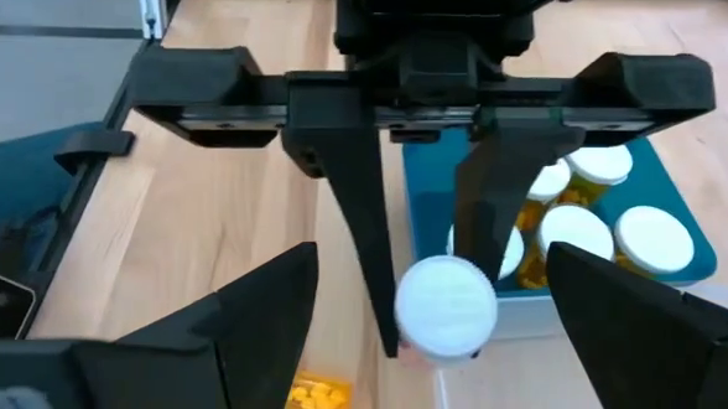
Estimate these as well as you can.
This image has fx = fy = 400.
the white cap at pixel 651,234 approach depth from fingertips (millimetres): 125
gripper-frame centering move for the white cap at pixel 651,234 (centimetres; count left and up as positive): (-15.0, -5.8)
